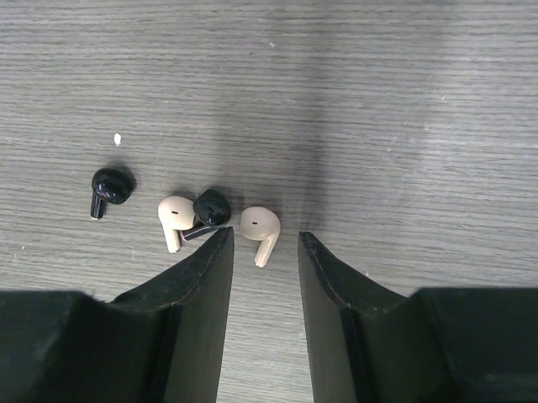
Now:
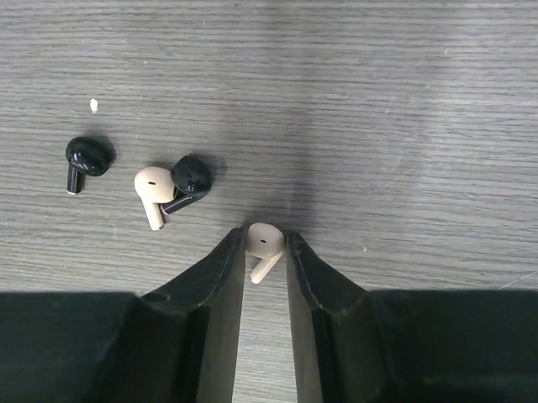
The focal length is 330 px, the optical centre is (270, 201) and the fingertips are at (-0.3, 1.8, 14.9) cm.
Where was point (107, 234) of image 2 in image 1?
[125, 256]
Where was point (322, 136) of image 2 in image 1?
[328, 171]
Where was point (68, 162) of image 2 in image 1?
[92, 190]
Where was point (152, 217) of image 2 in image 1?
[171, 241]
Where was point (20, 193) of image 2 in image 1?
[46, 217]
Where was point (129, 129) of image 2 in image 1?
[149, 161]
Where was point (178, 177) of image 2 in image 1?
[199, 209]
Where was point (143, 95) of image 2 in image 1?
[163, 131]
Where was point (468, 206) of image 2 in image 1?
[464, 236]
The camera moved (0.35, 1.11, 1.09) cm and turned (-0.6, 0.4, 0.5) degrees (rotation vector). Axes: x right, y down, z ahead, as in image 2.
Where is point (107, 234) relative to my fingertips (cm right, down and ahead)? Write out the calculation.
Same point in image 1: (125, 256)
Lens distortion: small
Corrected for the turn = (125, 256) rotated by (0.6, -0.4, -0.5) degrees = (123, 254)
Disparity in y = 254 − 234 = 20 px
Pixels from centre = 254 − 201 = 53 px
Depth = (focal length × move down − pixels from centre × move ahead) / disparity = (330 × 1.11 − 53 × 1.09) / 20 = (366.3 − 57.77) / 20 = 308.53 / 20 = 15.4 cm
Right of the camera = (x − centre x) × depth / focal length = (107 − 270) × 15.4 / 330 = -7.6 cm
Down from the camera = (y − centre y) × depth / focal length = (234 − 201) × 15.4 / 330 = 1.5 cm
Offset = (right, down, depth) − fingertips = (-7.6, 1.5, 15.4) − (-0.3, 1.8, 14.9) = (-7.3, -0.3, 0.5) cm
Between the fingers? no
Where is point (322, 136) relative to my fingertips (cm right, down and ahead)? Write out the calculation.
Same point in image 1: (328, 171)
Lens distortion: small
Corrected for the turn = (328, 171) rotated by (0.6, -0.4, -0.5) degrees = (325, 167)
Disparity in y = 167 − 136 = 31 px
Pixels from centre = 167 − 201 = -34 px
Depth = (focal length × move down − pixels from centre × move ahead) / disparity = (330 × 1.11 − (-34) × 1.09) / 31 = (366.3 − (-37.06)) / 31 = 403.36 / 31 = 13.0 cm
Right of the camera = (x − centre x) × depth / focal length = (322 − 270) × 13.0 / 330 = 2.0 cm
Down from the camera = (y − centre y) × depth / focal length = (136 − 201) × 13.0 / 330 = -2.6 cm
Offset = (right, down, depth) − fingertips = (2.0, -2.6, 13.0) − (-0.3, 1.8, 14.9) = (2.3, -4.4, -1.9) cm
Between the fingers? no
